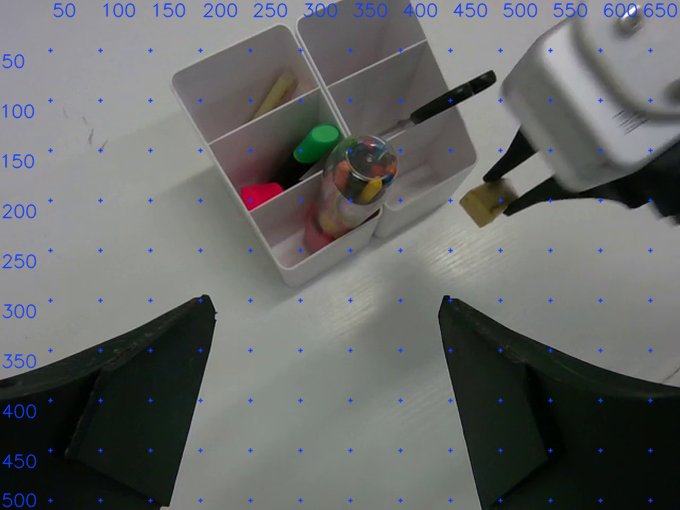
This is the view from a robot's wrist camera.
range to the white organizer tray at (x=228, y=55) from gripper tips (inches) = 8.9
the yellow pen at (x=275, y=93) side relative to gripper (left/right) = left
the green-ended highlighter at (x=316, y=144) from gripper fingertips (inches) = 7.4
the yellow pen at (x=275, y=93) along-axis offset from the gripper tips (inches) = 9.4
